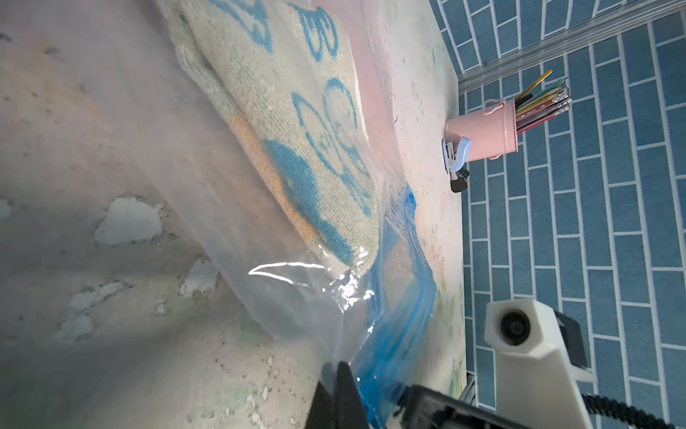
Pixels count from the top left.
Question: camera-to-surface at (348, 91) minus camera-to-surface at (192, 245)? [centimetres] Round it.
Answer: 7 centimetres

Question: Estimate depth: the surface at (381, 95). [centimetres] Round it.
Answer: 27 centimetres

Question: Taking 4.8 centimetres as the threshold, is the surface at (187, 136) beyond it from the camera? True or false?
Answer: true

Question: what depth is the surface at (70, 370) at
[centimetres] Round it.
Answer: 8 centimetres

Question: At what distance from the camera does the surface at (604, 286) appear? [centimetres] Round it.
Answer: 47 centimetres

